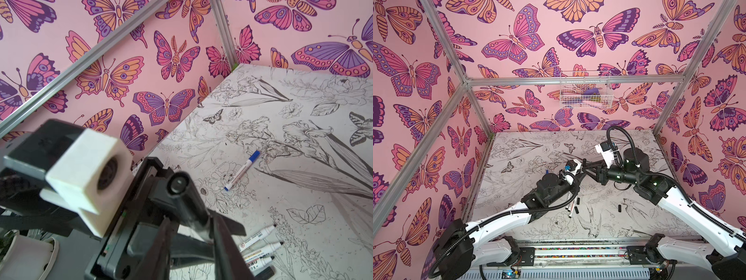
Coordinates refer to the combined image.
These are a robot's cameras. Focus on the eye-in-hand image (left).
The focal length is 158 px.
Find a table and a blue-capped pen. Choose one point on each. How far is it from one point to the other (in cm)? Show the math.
Table: pixel (310, 170), depth ≈ 36.2 cm
Blue-capped pen: pixel (241, 170), depth ≈ 42.9 cm
Gap in the image plane ≈ 13.9 cm
Depth gap = 42.9 - 36.2 = 6.7 cm
Distance = sqrt(gap in the image plane^2 + depth gap^2) = sqrt(13.9^2 + 6.7^2) = 15.4 cm
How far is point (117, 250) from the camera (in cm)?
11.3
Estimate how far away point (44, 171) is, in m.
0.070
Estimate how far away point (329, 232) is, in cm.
28.9
